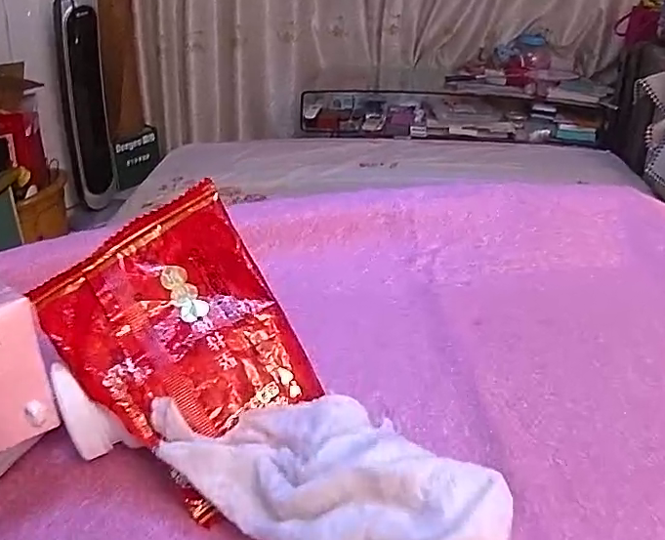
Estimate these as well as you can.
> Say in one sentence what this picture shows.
It shows a bedroom with a shiny red packet and a white cloth in front of a bed covered by a pinkish-purple blanket.
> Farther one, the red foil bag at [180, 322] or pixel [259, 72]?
Pixel [259, 72]
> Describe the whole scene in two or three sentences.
A shiny red packet and a crumpled white cloth are in the foreground, in front of a bed with a pinkish-purple blanket. Behind the bed are pale curtains and a low shelf crowded with books and small items. A tall dark appliance stands by the wall on the left, near some boxes and a basket.
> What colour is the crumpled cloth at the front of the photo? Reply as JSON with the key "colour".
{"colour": "white"}
